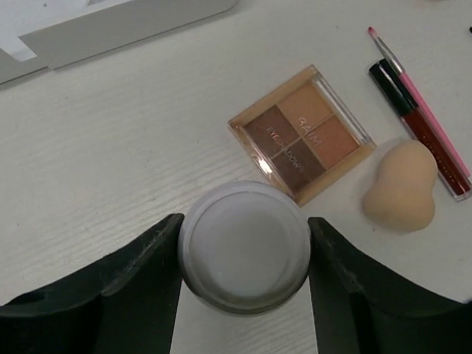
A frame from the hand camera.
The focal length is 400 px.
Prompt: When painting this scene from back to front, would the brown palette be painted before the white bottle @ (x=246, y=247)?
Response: Yes.

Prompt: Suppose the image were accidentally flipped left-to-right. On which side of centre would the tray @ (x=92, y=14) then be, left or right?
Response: Right.

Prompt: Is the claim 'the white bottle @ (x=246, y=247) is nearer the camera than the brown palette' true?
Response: Yes.

